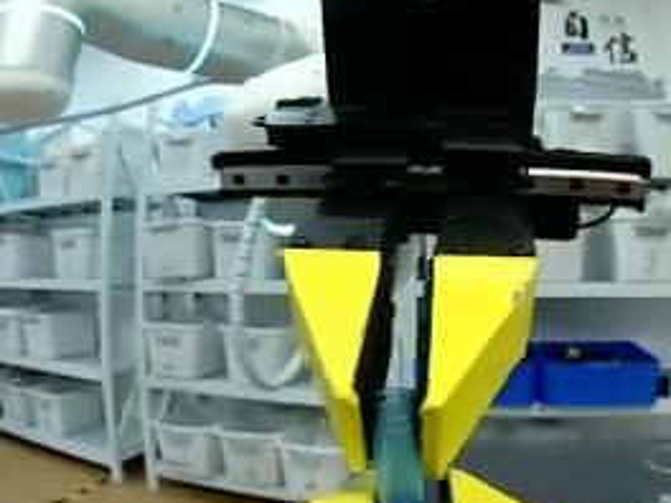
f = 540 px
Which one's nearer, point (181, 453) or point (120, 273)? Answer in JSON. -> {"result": "point (181, 453)"}
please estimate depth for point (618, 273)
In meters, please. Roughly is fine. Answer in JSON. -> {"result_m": 1.6}
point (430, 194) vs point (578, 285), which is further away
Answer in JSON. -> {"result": "point (578, 285)"}
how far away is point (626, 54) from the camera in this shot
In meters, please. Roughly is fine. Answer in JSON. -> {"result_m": 2.1}
